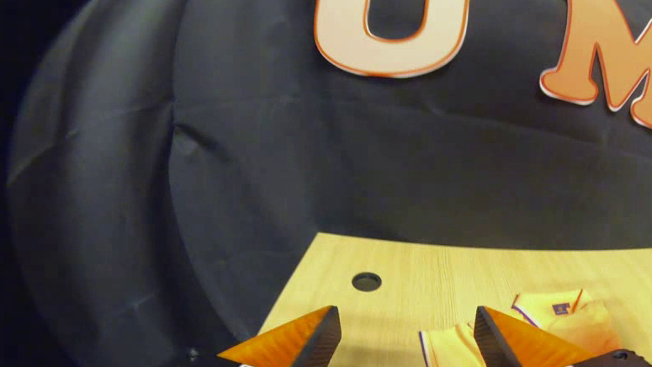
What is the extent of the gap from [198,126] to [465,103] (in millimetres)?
535

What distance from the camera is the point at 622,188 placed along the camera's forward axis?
31.3 centimetres

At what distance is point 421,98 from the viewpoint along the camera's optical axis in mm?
442

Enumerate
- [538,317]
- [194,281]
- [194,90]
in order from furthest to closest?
[194,281] → [194,90] → [538,317]

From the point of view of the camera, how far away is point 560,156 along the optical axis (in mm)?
364

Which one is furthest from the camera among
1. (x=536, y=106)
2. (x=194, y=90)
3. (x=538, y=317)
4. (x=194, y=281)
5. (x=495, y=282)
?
(x=194, y=281)

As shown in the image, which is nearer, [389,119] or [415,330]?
[415,330]

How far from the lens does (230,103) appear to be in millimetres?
524

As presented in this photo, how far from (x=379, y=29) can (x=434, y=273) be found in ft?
1.790

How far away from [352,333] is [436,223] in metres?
0.330

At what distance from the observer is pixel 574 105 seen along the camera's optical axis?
0.308 metres

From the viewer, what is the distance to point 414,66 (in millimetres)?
421

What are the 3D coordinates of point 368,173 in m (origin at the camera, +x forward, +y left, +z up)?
(0.559, -0.089, 0.023)

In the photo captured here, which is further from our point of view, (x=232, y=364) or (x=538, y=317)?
(x=538, y=317)

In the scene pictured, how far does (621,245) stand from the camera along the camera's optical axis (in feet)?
1.191

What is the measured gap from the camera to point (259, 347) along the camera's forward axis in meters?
0.103

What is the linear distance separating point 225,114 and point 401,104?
1.183 feet

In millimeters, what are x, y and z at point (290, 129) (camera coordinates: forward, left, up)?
(575, 81, 132)

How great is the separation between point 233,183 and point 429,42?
0.505 metres

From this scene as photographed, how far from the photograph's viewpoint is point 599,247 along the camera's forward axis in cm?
39.6

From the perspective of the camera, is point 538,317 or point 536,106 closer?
point 538,317

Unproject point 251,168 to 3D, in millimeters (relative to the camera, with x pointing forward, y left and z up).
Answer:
(583, 166, 37)

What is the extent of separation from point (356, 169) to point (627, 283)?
708 mm
